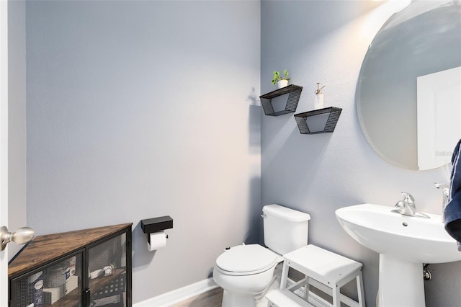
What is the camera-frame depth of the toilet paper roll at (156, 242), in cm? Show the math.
Edges: (157, 232), (157, 249)
True size parallel to the image plane ≈ 12.6 cm
Size in the image = 249 - 232 = 17 px
Focal length ≈ 210 px
Depth = focal length × true size / size in the image = 210 × 12.6 / 17 = 155.6 cm
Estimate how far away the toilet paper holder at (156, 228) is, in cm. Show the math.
Edges: (143, 232), (171, 217)
True size parallel to the image plane ≈ 23.0 cm
Size in the image = √((171 - 143)² + (232 - 217)²) = 32 px
Depth = focal length × true size / size in the image = 210 × 23.0 / 32 = 150.9 cm
